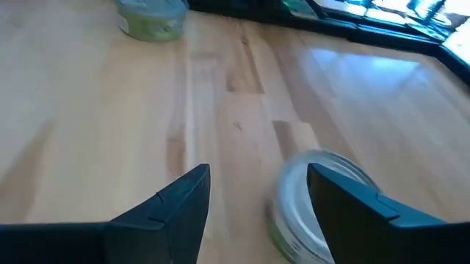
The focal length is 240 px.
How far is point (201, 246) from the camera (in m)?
0.16
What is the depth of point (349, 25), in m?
0.43
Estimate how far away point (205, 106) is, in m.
0.24
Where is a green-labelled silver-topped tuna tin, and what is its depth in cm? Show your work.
Location: (150, 17)
Endpoints: (119, 20), (183, 20)
Apparent size = 183 - 119 = 64 px
Real size: about 7.6 cm
Depth = focal length * real size / apparent size = 240 * 7.6 / 64 = 28.5 cm
